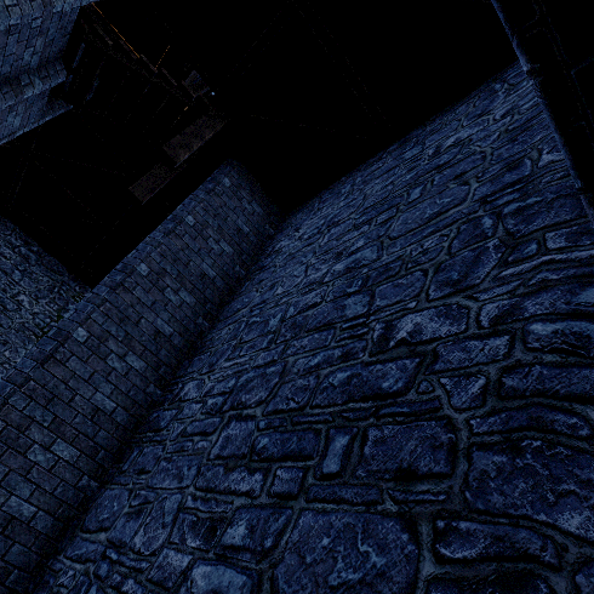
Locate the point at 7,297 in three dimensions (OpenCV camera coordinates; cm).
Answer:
(-1048, 2, 1341)

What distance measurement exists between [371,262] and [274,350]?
1.47 meters

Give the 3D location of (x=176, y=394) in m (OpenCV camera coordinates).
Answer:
(-1.77, 1.42, 5.50)

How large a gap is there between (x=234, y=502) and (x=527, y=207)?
327 cm

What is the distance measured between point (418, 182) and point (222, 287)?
3975 millimetres

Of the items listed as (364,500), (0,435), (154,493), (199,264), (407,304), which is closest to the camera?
(364,500)

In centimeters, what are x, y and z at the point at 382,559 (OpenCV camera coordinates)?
(42, 130, 191)

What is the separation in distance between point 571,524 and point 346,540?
1073 mm

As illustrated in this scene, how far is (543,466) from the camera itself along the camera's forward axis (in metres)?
1.76

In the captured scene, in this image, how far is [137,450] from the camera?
496cm

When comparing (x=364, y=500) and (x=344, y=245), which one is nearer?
(x=364, y=500)

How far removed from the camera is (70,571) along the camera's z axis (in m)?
3.80

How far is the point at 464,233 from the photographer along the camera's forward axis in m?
3.57

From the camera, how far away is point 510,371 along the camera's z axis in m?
2.23

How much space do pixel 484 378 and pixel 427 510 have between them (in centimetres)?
82

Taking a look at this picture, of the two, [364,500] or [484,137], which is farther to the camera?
[484,137]

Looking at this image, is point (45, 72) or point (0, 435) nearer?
point (0, 435)

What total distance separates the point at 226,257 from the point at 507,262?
222 inches

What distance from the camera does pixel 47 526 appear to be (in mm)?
4455

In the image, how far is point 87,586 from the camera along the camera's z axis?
341 cm

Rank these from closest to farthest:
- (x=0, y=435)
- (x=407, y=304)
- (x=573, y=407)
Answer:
(x=573, y=407), (x=407, y=304), (x=0, y=435)

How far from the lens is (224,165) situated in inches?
341

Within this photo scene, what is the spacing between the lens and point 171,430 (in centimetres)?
469
